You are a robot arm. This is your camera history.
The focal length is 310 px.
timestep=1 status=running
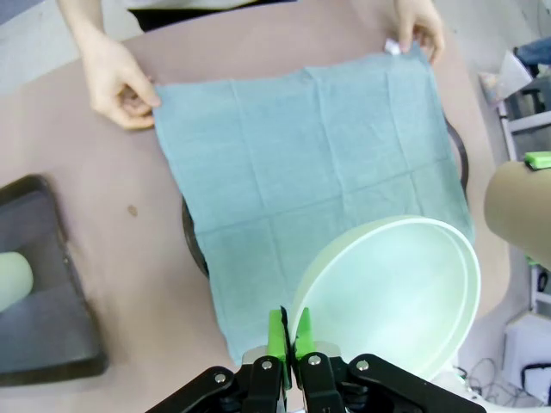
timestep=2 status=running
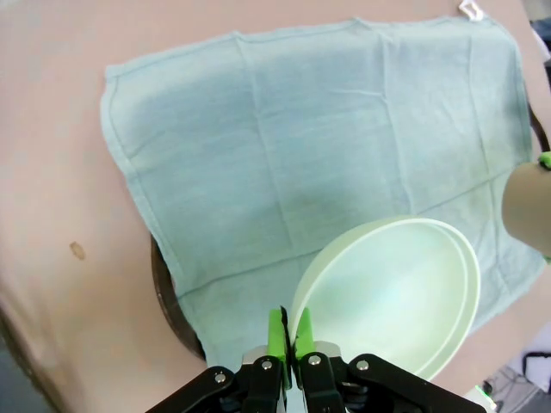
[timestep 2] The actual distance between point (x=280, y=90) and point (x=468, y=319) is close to 20cm.
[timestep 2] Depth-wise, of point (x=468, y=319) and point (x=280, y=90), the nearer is point (x=468, y=319).
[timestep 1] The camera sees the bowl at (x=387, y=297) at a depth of 17cm.
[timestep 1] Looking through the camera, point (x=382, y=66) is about 44cm away.
